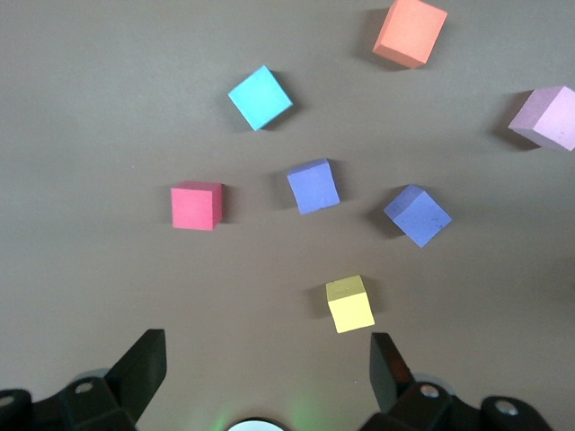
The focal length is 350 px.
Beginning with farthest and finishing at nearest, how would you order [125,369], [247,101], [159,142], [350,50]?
[159,142]
[350,50]
[247,101]
[125,369]

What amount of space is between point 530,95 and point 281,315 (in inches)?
20.00

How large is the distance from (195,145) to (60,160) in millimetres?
220

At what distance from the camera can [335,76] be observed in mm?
493

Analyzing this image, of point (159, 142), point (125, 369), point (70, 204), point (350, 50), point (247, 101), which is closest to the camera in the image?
point (125, 369)

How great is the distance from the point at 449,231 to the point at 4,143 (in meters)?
0.715

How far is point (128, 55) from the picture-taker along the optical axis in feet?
1.630

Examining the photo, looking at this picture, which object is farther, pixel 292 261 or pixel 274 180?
pixel 292 261

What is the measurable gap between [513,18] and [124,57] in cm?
54.0

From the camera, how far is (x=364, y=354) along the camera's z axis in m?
0.625

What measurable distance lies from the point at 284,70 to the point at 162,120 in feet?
0.645

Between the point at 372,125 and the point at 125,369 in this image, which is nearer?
the point at 125,369

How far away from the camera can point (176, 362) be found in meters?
0.648

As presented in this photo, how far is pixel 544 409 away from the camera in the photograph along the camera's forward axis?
0.641 metres

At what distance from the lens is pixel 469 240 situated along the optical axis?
553 mm

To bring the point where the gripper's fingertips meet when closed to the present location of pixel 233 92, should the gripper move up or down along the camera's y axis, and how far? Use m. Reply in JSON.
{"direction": "up", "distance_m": 0.226}

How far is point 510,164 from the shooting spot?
51.7 cm

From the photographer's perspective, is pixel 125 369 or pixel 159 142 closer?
pixel 125 369

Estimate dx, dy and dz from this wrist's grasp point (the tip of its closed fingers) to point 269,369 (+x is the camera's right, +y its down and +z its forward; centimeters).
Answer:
(-2.7, 21.6, 47.9)

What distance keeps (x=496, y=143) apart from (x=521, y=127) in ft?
0.137

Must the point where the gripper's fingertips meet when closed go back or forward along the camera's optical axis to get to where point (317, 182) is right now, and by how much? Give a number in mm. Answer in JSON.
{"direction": "forward", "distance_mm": 315}

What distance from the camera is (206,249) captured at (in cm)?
57.9

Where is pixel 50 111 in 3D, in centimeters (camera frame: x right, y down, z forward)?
(-36.4, -16.4, 52.5)

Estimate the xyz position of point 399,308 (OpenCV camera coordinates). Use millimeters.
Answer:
(187, 152, 595)

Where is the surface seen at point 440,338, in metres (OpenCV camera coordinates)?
(0.264, 0.208, 0.608)

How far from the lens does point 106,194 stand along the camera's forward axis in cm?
55.9

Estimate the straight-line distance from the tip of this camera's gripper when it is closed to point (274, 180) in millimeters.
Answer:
396
